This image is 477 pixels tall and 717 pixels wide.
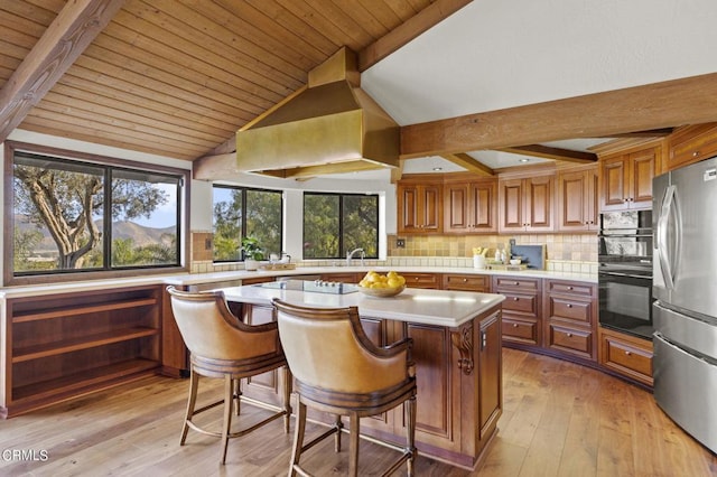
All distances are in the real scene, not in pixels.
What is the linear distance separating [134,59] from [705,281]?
405cm

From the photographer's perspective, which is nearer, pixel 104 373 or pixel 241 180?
pixel 104 373

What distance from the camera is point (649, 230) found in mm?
3510

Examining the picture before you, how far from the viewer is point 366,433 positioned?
263cm

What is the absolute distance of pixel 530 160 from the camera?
4.88 metres

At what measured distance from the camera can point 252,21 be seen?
2832 mm

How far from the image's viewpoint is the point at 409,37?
3055mm

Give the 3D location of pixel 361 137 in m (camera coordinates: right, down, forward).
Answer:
(0.02, -0.64, 2.59)

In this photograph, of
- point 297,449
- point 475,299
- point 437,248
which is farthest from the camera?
point 437,248

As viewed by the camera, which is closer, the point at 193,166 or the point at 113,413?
the point at 113,413

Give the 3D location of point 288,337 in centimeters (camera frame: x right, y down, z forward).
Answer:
(-34, 48, 197)

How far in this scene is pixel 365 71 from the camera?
3.32m

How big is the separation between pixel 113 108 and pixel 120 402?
7.78 feet

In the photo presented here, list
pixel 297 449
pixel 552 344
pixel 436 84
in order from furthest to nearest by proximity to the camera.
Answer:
pixel 552 344, pixel 436 84, pixel 297 449

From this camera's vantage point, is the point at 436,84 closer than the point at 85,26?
No

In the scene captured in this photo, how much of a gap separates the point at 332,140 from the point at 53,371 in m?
3.18

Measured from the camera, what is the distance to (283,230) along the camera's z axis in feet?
18.3

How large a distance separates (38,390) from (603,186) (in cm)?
533

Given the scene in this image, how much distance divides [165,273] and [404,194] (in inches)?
128

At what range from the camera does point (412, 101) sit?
324 cm

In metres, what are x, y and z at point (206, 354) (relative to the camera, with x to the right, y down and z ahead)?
(-0.89, 0.68, 2.39)

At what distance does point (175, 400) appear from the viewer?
3.30 meters

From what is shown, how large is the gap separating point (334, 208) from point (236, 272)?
1.87 metres
